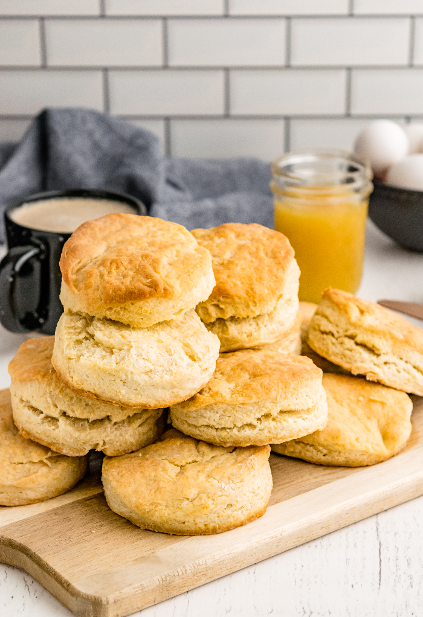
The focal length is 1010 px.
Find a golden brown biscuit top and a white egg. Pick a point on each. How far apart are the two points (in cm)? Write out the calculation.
Golden brown biscuit top: at (180, 471), depth ≈ 44.5 cm
White egg: at (382, 145), depth ≈ 72.8 cm
Gap across the image ≈ 23.3 cm
Depth gap = 72.8 - 44.5 = 28.3 cm
Total distance = sqrt(gap across the image^2 + depth gap^2) = sqrt(23.3^2 + 28.3^2) = 36.7 cm
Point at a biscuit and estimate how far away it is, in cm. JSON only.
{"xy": [134, 360], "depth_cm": 42.6}
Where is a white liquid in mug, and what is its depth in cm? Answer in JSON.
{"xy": [64, 213], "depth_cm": 60.9}
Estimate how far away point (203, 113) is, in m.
0.885
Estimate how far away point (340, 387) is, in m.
0.497
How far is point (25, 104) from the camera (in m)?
0.877
